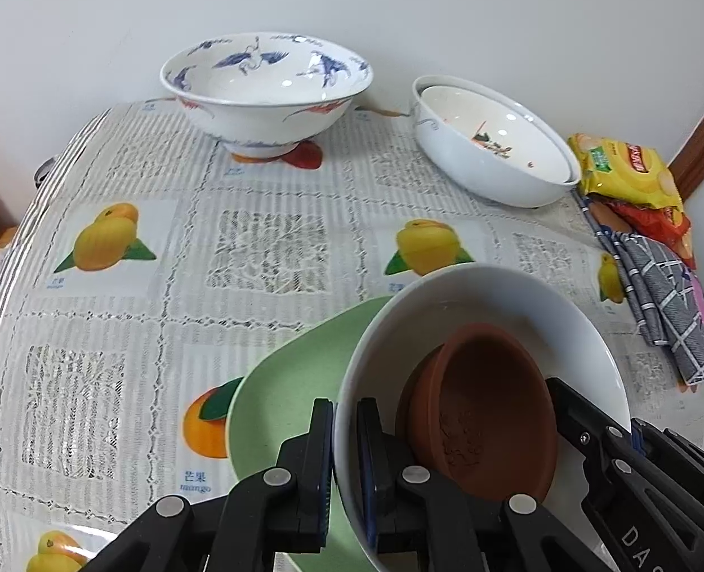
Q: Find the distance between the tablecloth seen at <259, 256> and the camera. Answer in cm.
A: About 23 centimeters.
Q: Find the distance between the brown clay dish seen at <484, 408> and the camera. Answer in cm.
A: About 13 centimeters.
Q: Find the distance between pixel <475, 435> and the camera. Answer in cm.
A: About 12 centimeters.
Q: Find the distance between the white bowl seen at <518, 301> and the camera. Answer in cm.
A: About 13 centimeters.
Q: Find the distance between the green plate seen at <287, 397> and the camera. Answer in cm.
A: About 16 centimeters.
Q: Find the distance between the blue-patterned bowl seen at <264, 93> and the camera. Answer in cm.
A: About 31 centimeters.
